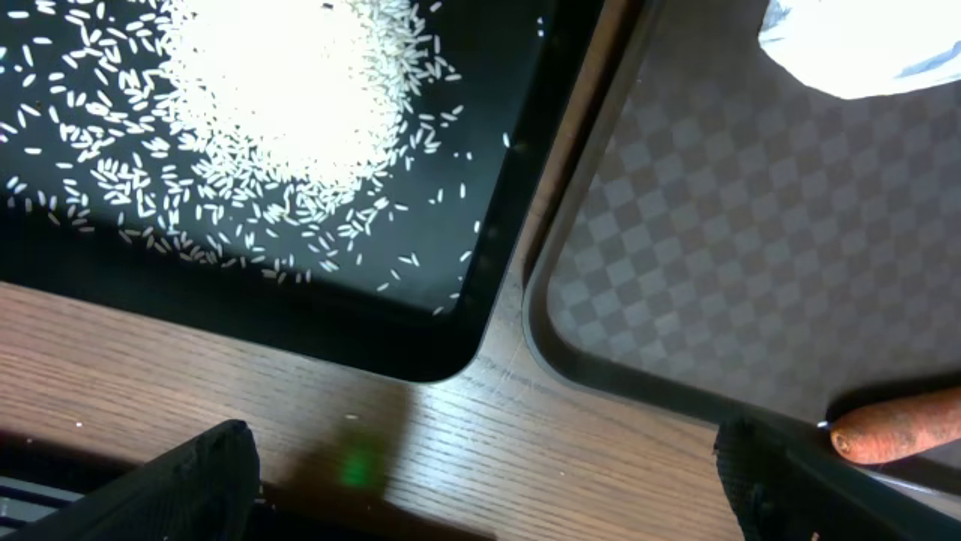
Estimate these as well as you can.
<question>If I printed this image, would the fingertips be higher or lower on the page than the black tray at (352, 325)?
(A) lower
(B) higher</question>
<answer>A</answer>
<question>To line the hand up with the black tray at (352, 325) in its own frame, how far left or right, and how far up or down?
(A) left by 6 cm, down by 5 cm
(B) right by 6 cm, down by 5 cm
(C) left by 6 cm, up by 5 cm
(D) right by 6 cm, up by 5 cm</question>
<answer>A</answer>
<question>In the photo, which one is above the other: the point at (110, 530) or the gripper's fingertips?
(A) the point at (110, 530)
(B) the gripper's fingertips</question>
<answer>B</answer>
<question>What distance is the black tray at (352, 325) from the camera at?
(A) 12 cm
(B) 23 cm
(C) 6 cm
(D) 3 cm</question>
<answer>B</answer>
